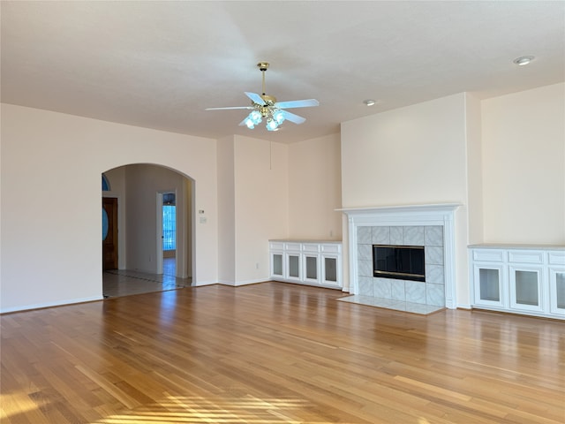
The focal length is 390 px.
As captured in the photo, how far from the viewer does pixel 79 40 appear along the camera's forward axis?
3.61 m

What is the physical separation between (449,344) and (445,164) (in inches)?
105

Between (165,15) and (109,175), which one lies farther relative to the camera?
(109,175)

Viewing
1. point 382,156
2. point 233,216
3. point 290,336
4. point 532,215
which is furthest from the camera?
point 233,216

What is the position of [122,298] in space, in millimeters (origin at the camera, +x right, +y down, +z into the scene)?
(-2696, 1448, 6566)

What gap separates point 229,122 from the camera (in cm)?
663

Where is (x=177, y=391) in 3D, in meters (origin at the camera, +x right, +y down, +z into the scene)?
(-0.77, 1.32, 2.86)

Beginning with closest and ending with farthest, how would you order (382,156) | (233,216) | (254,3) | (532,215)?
(254,3)
(532,215)
(382,156)
(233,216)

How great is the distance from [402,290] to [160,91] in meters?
4.44

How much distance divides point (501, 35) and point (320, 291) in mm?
4687

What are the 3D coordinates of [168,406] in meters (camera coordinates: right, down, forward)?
(-0.77, 1.32, 2.64)

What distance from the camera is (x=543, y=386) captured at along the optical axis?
283 centimetres

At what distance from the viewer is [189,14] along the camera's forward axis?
3199 millimetres

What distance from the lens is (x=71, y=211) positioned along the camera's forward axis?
6.12m

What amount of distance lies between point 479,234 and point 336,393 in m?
3.80

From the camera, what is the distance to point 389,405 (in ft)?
8.53

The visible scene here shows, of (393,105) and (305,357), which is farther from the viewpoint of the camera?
(393,105)

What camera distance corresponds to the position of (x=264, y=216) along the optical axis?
8164 millimetres

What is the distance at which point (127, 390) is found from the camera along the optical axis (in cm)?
289

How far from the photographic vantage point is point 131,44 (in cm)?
372

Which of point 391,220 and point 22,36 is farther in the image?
point 391,220

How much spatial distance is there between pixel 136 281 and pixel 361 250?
5.00 m

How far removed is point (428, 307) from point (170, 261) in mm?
9354
